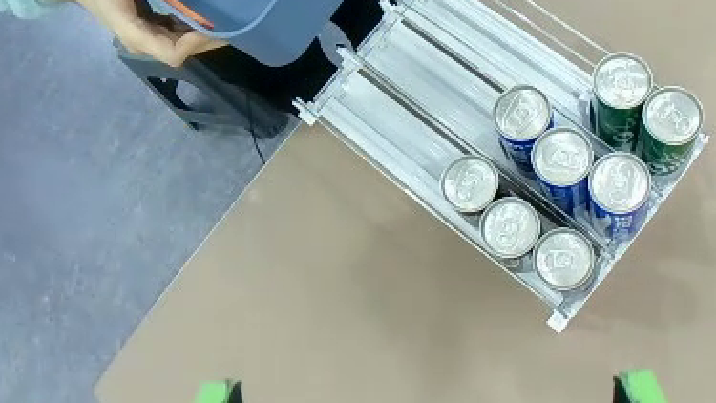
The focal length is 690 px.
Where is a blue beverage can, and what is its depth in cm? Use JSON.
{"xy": [562, 151], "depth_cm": 56.2}
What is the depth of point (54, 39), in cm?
209.6
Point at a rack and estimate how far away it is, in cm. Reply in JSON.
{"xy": [409, 102], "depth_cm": 75.8}
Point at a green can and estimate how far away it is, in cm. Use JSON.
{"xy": [621, 75], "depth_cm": 56.8}
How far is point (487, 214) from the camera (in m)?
0.582
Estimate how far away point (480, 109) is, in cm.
73.5
